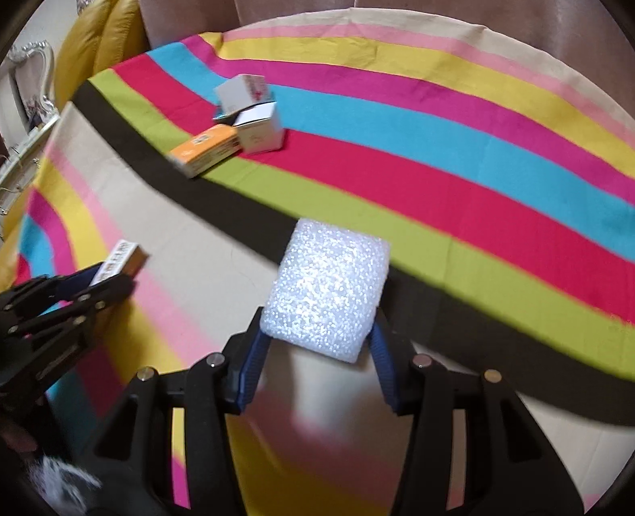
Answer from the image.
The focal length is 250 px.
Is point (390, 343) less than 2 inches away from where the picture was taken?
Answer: No
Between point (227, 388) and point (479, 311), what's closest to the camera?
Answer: point (227, 388)
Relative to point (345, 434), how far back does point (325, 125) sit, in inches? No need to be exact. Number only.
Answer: 6
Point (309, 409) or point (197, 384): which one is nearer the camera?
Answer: point (197, 384)
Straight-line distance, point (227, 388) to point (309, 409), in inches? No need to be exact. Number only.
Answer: 2
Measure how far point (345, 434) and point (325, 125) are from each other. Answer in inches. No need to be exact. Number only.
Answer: 11
